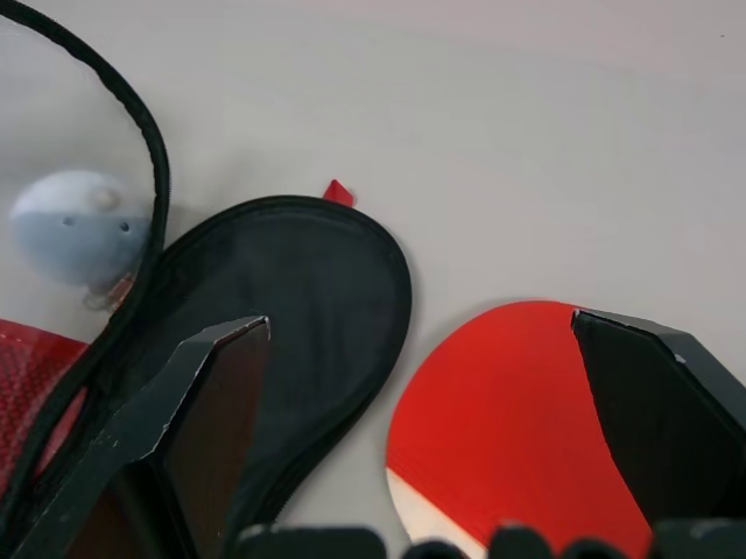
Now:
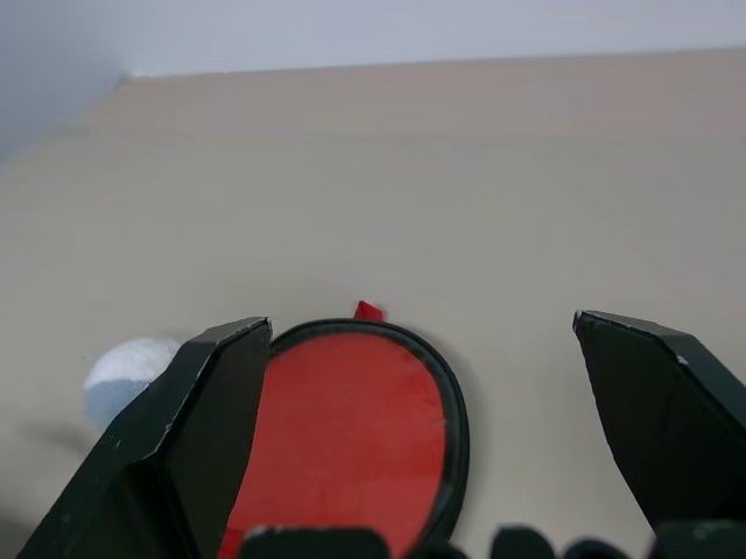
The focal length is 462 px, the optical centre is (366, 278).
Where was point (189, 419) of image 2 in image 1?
on the gripper
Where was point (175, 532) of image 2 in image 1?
on the gripper
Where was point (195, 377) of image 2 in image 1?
on the gripper
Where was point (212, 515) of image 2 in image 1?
on the gripper
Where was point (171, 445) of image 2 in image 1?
on the gripper
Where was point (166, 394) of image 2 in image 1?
on the gripper
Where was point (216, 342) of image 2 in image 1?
on the gripper
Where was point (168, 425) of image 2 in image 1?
on the gripper
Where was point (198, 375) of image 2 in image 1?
on the gripper
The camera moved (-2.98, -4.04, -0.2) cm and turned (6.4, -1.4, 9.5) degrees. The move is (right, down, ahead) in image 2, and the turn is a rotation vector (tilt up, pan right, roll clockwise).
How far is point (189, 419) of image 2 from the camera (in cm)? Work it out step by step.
Match in image 1: it moves with the camera, so can't triangulate
Estimated depth ≈ 6.3 cm
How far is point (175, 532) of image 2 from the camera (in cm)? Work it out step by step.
Match in image 1: it moves with the camera, so can't triangulate
Estimated depth ≈ 6.1 cm
